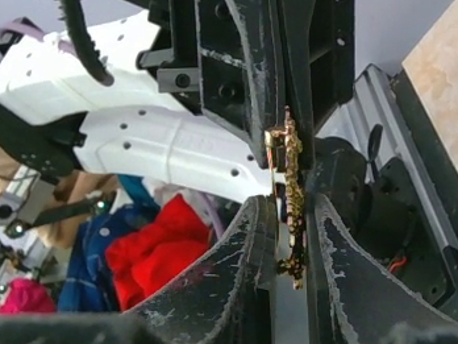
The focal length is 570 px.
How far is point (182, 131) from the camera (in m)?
0.508
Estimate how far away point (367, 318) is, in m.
0.073
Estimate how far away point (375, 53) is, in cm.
82.4
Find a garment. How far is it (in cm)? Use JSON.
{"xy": [153, 253], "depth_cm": 75.2}
